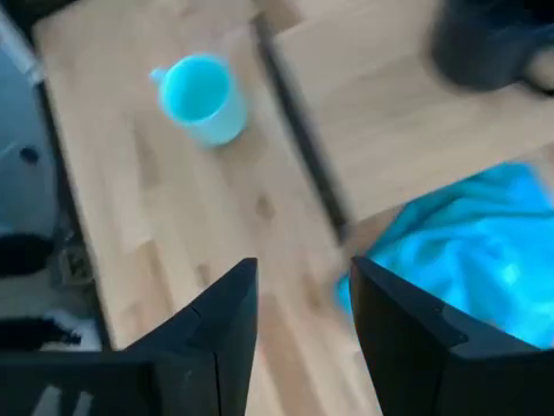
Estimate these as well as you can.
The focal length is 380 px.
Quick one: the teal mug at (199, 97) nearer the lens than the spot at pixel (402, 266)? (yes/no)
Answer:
no
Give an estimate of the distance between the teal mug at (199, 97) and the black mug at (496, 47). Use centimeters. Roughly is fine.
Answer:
34 centimeters
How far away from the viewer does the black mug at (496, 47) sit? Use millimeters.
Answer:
256 millimeters
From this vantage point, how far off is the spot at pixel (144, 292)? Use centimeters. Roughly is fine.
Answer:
49 centimeters
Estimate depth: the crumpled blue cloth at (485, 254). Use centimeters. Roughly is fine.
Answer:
40 centimeters
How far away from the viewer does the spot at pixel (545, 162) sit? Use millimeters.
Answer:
434 millimeters
